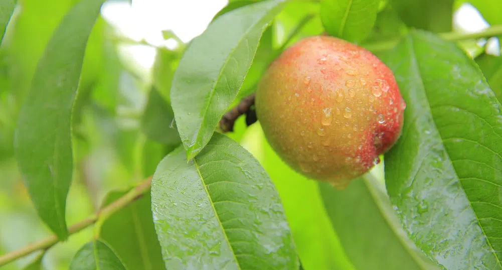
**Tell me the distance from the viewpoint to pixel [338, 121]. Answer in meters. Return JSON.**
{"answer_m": 0.257}

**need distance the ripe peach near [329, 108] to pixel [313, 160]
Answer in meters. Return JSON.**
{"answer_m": 0.021}

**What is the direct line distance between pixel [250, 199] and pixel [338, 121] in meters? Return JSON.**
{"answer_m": 0.048}

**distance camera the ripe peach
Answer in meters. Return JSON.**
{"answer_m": 0.257}

